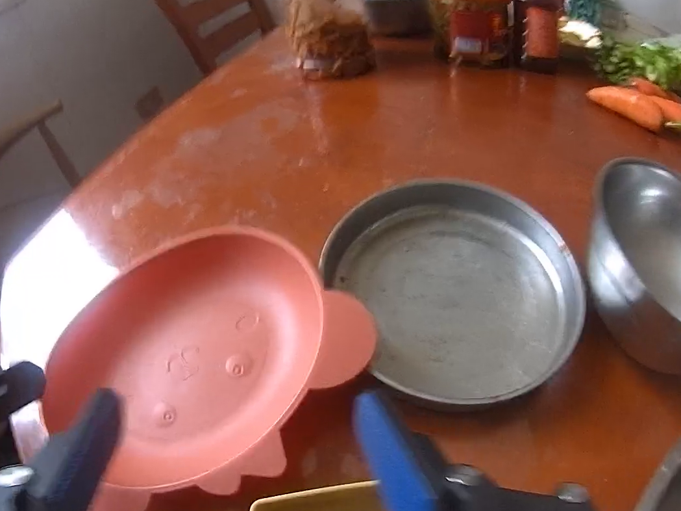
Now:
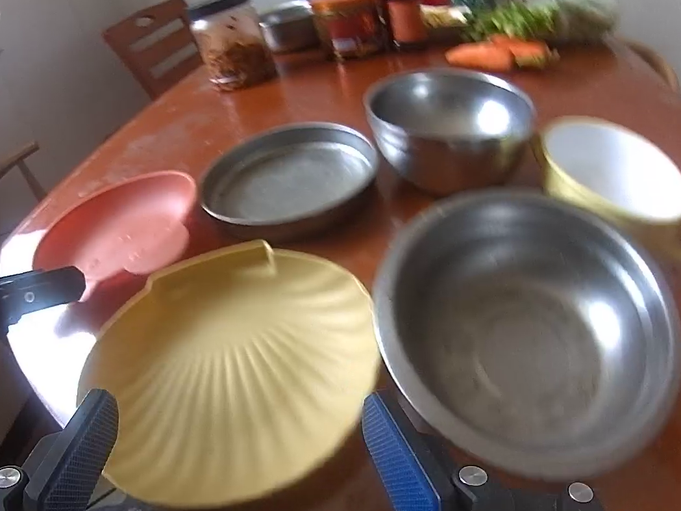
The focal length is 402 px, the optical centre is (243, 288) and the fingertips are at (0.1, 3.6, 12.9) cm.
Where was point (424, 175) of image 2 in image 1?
[633, 336]
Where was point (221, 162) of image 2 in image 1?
[346, 225]
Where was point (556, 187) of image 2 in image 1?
out of view
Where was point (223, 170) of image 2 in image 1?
[349, 237]
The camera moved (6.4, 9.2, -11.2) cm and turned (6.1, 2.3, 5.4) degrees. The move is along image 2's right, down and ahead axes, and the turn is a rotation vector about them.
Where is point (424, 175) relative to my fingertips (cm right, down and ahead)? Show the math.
In image 1: (633, 336)
Lens distortion: too large to triangulate
Depth ≈ 22.7 cm
Right of the camera ≈ 11.4 cm
Down from the camera ≈ -7.0 cm
From the fingertips = (right, down, depth) - fingertips = (11.4, -7.0, 22.7) - (0.1, 3.6, 12.9) = (11.3, -10.6, 9.8) cm
Would the fingertips close on that exact spot? no
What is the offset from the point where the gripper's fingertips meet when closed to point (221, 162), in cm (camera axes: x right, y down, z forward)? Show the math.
In image 1: (346, 225)
Lens distortion: small
Corrected for the turn = (346, 225) rotated by (-6.1, -2.3, -5.4) degrees = (324, 260)
Shift in x = 324 - 221 = 103 px
Pixels from centre = 324 - 243 = 81 px
Depth = (focal length · move right - pixels from centre · move ahead) / shift = (402 · 6.4 - 81 · (-11.2)) / 103 = (2572.8 - (-907.2)) / 103 = 3480 / 103 = 33.8 cm
Right of the camera ≈ -1.9 cm
Down from the camera ≈ -10.9 cm
From the fingertips = (right, down, depth) - fingertips = (-1.9, -10.9, 33.8) - (0.1, 3.6, 12.9) = (-2.0, -14.5, 20.9) cm
Would the fingertips close on that exact spot? no
